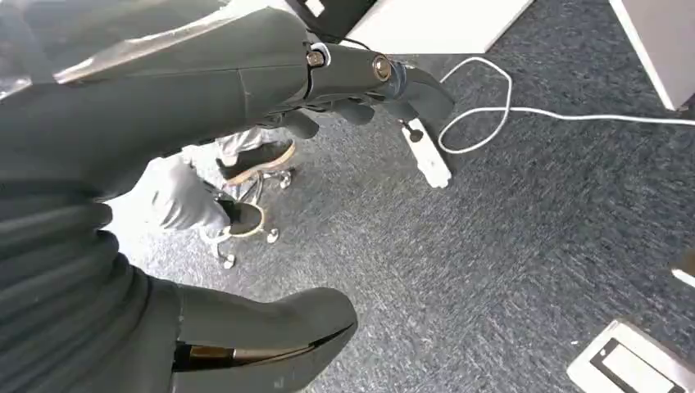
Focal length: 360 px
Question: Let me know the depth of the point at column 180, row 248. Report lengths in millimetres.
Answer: Approx. 1182 millimetres

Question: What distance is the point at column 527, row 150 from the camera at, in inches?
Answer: Approx. 26.6 inches

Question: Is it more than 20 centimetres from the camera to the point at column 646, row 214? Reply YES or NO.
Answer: YES

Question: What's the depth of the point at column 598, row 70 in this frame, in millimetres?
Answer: Approx. 684 millimetres

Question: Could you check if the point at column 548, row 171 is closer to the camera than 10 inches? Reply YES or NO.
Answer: NO

